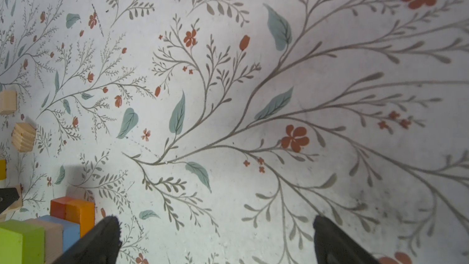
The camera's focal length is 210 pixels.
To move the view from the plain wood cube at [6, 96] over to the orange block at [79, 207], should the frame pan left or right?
right

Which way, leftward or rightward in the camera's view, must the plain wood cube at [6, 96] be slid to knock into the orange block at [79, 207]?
rightward

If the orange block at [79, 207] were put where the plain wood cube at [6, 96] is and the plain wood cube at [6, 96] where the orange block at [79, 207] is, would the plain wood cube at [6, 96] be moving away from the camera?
no

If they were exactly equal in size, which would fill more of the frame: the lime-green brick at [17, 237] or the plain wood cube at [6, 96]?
the lime-green brick

